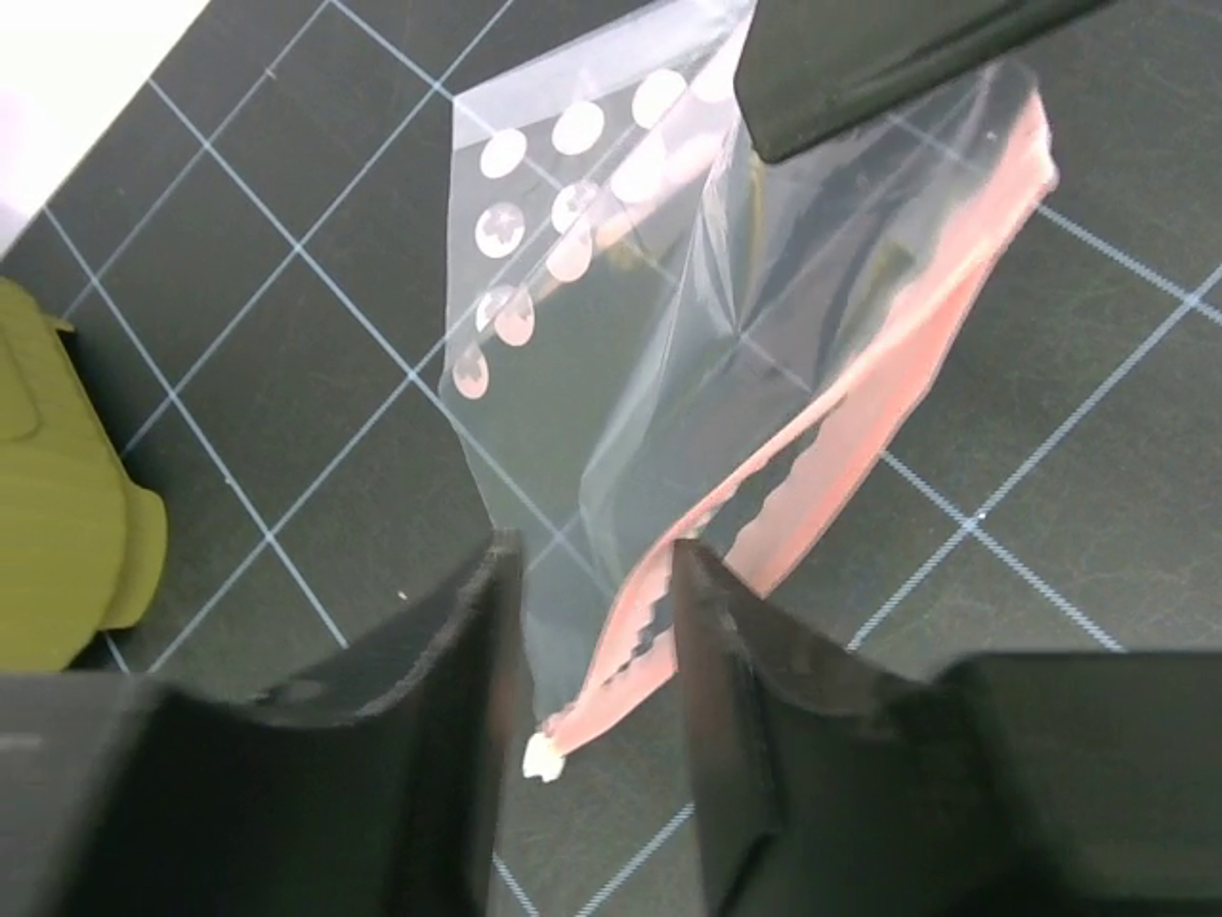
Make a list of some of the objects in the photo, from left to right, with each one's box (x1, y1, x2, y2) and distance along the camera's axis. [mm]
1. yellow-green plastic object: [0, 279, 166, 672]; 323 mm
2. black plastic object: [735, 0, 1111, 162]; 89 mm

